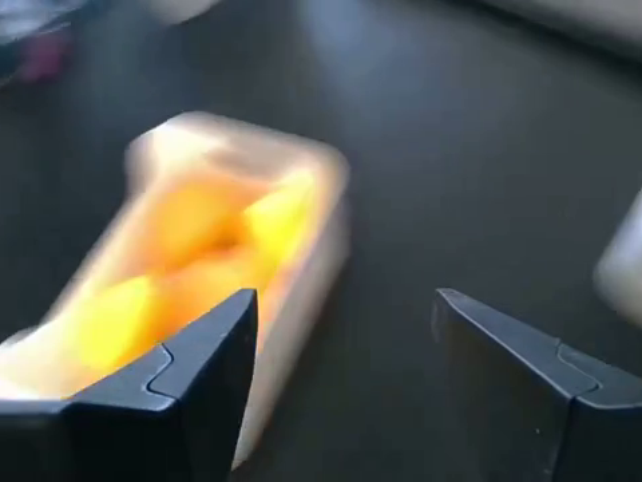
For this image, is the spot at (199, 426) less than 16cm away from the camera? Return JSON.
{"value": true}

What's the 3D distance the spot at (104, 197) to the spot at (286, 176) (centimeters)? Round it. Return JSON.
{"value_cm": 19}

Which is the closer of the two, the spot at (428, 300) or the spot at (48, 303)? Return JSON.
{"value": "spot at (428, 300)"}

